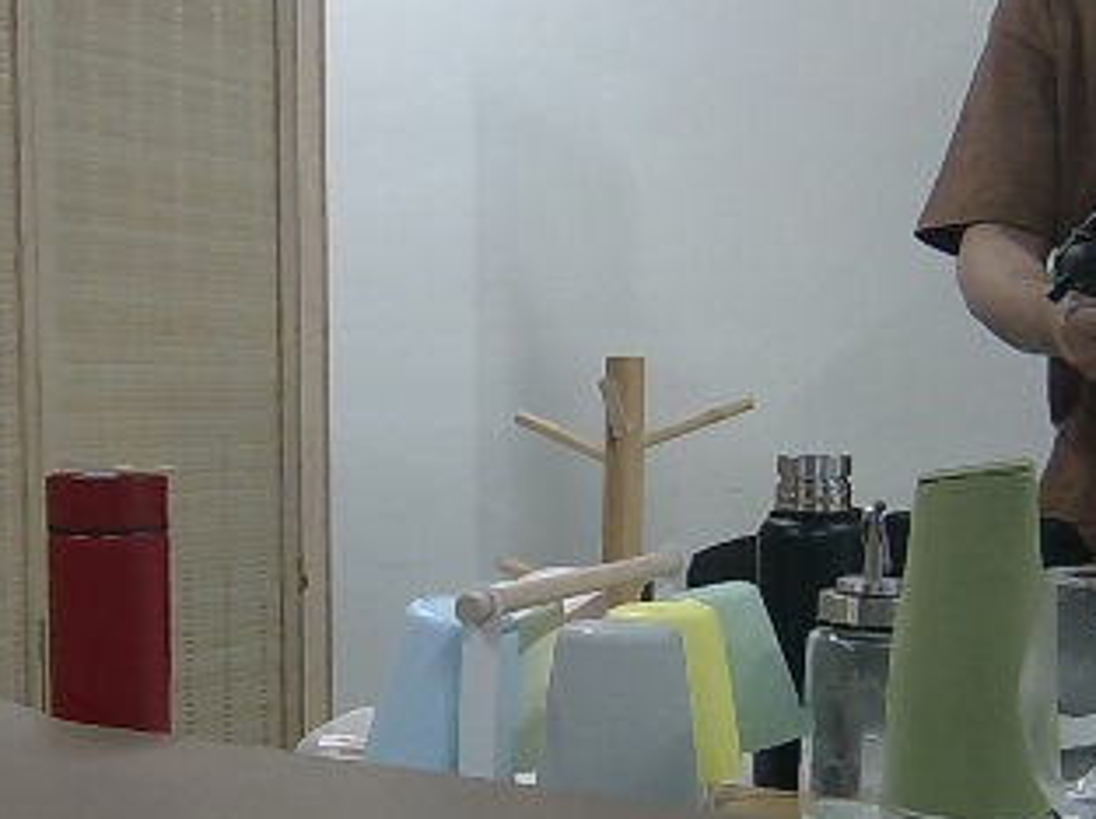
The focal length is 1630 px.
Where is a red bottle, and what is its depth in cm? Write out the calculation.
Pixel: (106, 537)
Endpoints: (50, 600), (169, 600)
Size in pixels = 169 − 50 = 119 px
Actual size ≈ 6.0 cm
Depth = focal length × actual size / size in pixels = 1630 × 6.0 / 119 = 82.2 cm
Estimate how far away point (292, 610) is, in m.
2.035
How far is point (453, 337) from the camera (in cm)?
280.3
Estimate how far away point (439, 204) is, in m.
2.792
